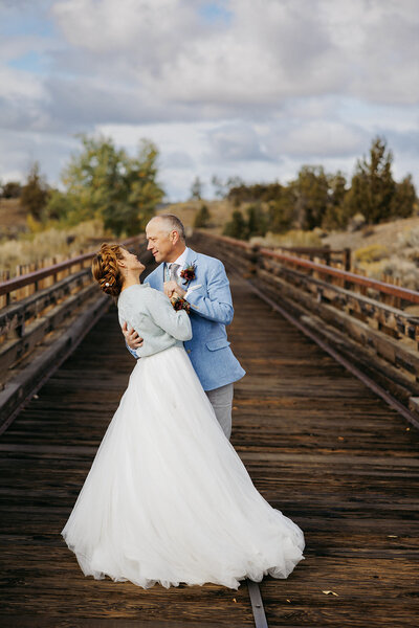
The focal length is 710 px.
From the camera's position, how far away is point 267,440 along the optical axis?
6191 millimetres

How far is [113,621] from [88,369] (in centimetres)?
580

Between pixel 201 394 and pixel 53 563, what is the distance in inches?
47.4

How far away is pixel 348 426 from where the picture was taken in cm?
667

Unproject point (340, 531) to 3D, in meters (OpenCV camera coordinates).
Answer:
(0.80, 1.32, 4.31)

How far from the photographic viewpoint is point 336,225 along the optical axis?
4434cm

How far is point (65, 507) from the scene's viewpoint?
4.59 meters

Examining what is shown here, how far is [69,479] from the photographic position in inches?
200

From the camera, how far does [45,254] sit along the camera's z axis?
2122 cm

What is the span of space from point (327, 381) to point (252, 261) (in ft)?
49.4

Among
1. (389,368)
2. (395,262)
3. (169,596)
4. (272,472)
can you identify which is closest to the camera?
(169,596)

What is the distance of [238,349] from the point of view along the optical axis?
416 inches

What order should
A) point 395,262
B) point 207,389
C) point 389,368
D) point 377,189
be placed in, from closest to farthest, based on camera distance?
1. point 207,389
2. point 389,368
3. point 395,262
4. point 377,189

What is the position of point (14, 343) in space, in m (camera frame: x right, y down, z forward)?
(-2.05, 0.31, 7.42)

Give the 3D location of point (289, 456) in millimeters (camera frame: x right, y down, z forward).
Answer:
(649, 1158, 5730)

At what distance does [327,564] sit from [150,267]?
2201 centimetres

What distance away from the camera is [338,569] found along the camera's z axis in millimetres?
3797

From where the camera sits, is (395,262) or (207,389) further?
(395,262)

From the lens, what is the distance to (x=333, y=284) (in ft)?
40.4

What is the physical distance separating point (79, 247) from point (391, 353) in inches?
715

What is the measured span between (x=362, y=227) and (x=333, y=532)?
1472 inches

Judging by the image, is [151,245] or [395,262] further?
[395,262]

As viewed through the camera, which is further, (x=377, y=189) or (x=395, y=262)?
(x=377, y=189)
